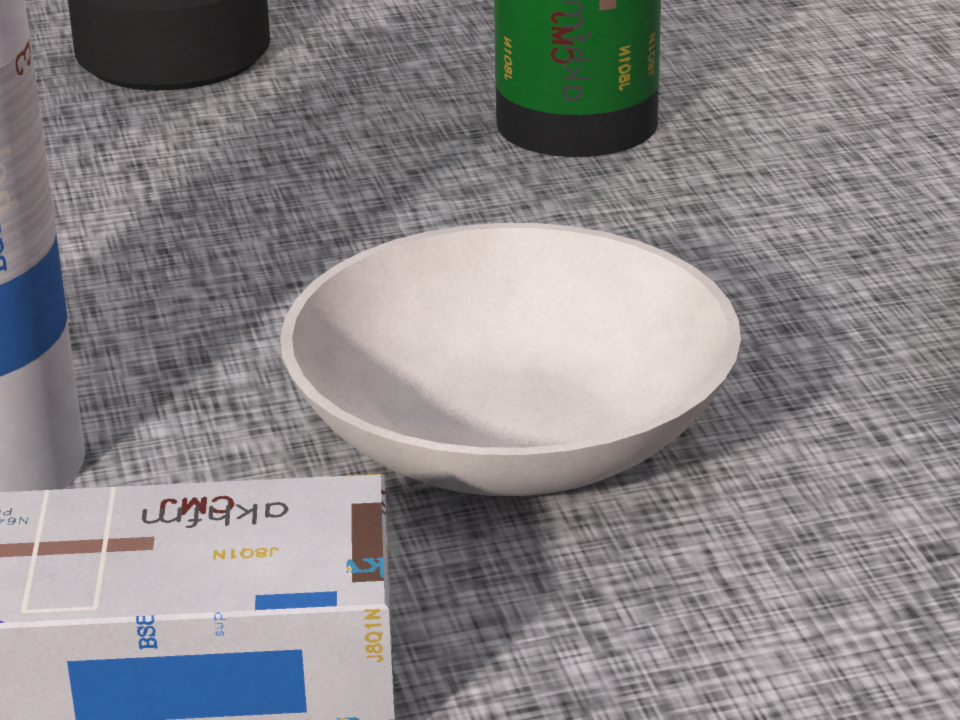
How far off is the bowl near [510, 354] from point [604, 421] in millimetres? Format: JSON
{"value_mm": 41}

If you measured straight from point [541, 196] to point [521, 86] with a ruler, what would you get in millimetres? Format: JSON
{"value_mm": 41}

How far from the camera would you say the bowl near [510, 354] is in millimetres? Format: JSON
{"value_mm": 598}

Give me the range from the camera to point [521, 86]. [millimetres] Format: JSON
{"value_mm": 708}

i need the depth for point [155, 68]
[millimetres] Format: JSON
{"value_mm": 756}

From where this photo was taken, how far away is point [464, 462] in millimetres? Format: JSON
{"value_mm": 512}

